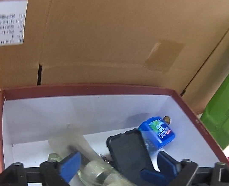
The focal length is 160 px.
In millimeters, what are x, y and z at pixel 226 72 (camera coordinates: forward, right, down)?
(384, 332, -76)

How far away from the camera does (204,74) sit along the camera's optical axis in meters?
0.34

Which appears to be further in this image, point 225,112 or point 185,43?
point 225,112

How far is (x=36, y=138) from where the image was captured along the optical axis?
20.3cm

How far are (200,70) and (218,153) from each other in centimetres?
19.6

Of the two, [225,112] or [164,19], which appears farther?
[225,112]

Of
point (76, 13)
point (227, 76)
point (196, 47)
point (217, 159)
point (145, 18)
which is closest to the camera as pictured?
point (76, 13)

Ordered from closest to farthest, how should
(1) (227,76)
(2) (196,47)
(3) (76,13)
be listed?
(3) (76,13) → (2) (196,47) → (1) (227,76)

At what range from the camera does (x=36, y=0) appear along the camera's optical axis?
96mm

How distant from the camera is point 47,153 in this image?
20.1 centimetres

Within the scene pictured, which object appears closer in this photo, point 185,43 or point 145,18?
point 145,18

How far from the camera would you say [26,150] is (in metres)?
0.19

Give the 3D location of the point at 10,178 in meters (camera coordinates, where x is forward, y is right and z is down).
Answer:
(0.069, -0.063, 0.048)

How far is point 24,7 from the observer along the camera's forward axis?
3.72 inches

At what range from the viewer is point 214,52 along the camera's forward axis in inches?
11.56

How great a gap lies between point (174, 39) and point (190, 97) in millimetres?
243

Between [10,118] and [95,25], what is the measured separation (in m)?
0.14

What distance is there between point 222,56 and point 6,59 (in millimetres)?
417

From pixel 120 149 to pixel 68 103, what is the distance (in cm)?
9.2

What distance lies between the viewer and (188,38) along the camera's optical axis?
22.3 centimetres

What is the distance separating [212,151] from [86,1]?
267 mm

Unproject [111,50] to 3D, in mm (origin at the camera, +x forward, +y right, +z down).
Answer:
(175, -4, -48)

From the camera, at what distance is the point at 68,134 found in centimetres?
22.7
